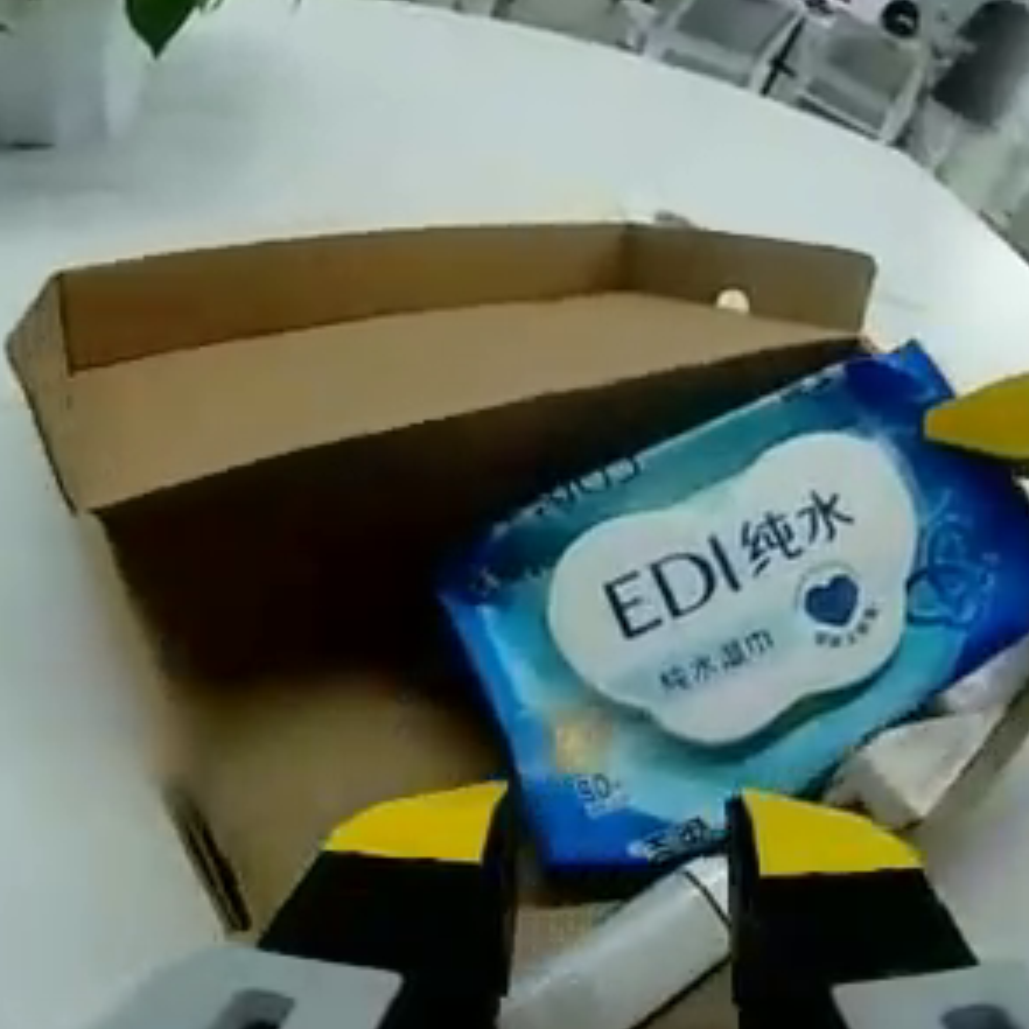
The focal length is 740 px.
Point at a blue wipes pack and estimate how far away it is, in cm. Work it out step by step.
Pixel: (726, 607)
Endpoints: (651, 450), (835, 764)
Apparent size = √((835 - 651)² + (764 - 450)²) = 364 px
Real size ≈ 10.3 cm
Depth = focal length · real size / apparent size = 740 · 10.3 / 364 = 20.9 cm
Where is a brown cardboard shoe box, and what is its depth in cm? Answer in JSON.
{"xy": [285, 425], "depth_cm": 17.2}
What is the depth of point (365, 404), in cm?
18.9
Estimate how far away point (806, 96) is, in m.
2.985
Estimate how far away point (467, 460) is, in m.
0.198
